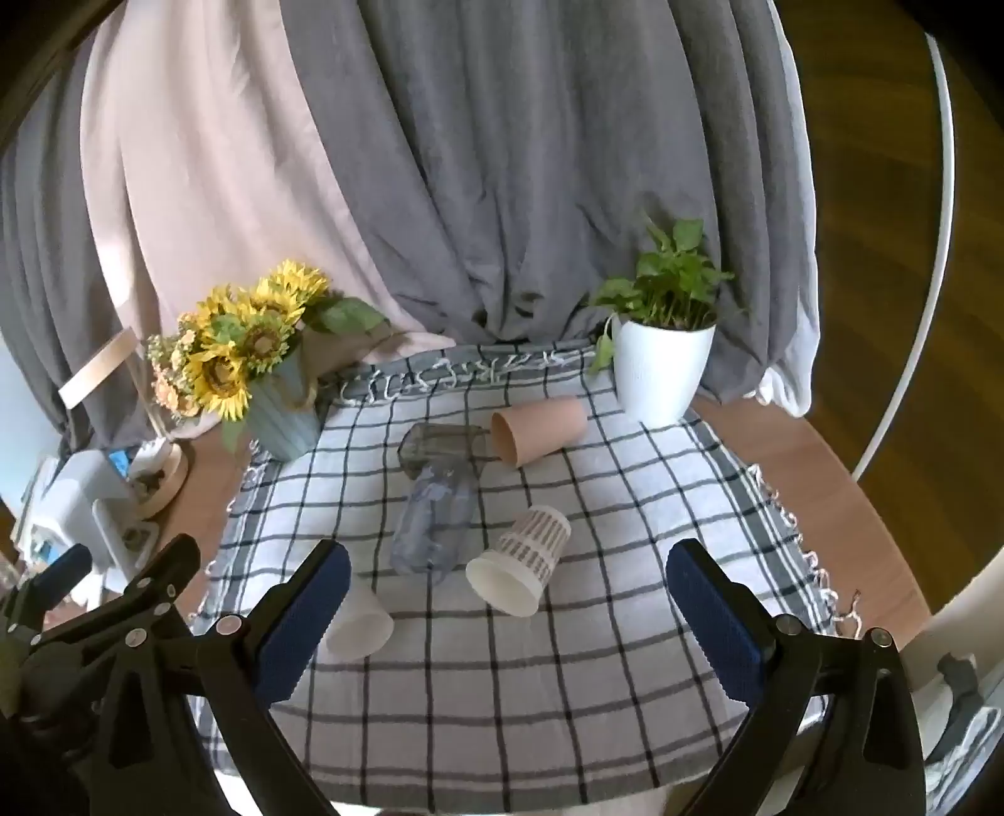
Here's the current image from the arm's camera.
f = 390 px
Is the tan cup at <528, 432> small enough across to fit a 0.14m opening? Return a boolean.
True

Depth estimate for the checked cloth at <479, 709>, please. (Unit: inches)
10.4in.

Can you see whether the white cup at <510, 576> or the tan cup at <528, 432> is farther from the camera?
The tan cup.

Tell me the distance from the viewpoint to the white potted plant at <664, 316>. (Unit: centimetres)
46.4cm.

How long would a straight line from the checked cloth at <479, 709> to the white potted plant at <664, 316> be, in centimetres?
49.2cm.

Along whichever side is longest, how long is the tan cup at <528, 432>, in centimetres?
12.4cm.

